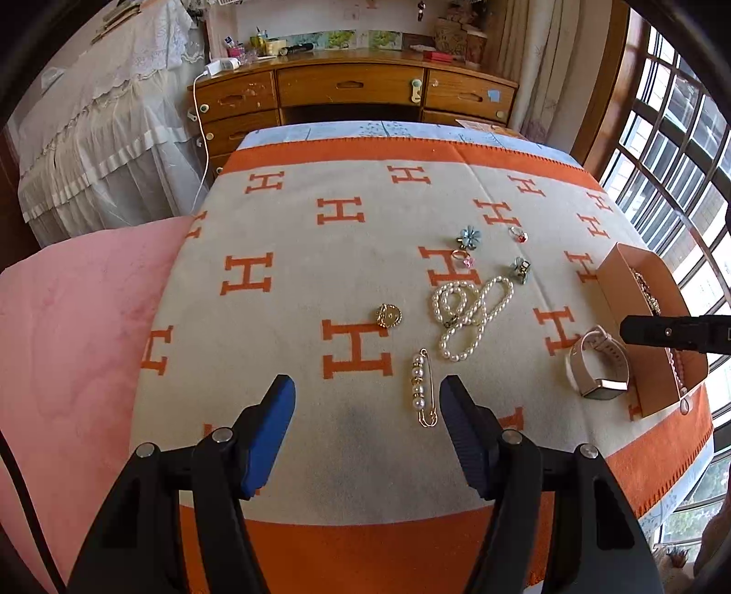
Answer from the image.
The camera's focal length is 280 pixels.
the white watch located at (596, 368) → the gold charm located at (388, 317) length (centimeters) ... 19
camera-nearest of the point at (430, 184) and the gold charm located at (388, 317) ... gold charm located at (388, 317)
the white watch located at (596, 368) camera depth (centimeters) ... 18
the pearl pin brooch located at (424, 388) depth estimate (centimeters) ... 18
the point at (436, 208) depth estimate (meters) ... 0.27
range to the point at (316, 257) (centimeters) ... 24
